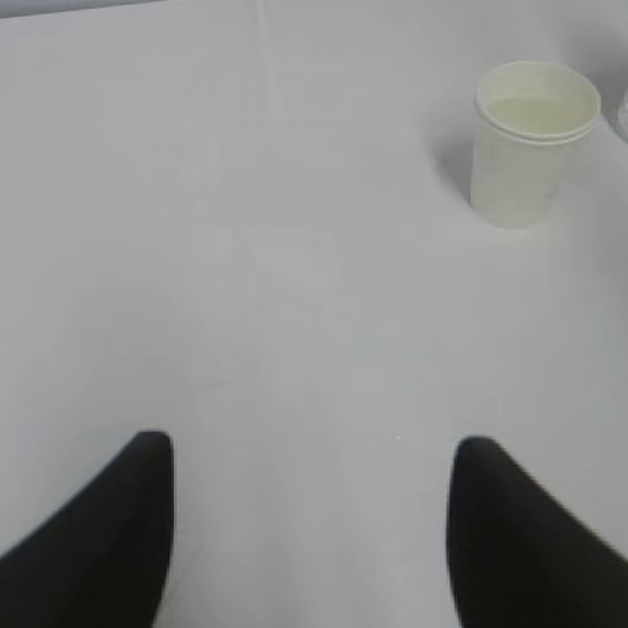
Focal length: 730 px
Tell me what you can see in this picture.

I see a smooth, light grey-white surface with a white cup toward the upper right, part of another white object at the right edge, and my two black gripper fingers at the bottom.

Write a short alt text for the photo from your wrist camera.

A white cup stands on a mostly bare pale surface, with two dark gripper fingers in the foreground.

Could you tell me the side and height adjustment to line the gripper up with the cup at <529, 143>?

0.117 metres to the right, then 0.001 metres up

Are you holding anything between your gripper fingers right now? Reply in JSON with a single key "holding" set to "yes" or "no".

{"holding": "no"}

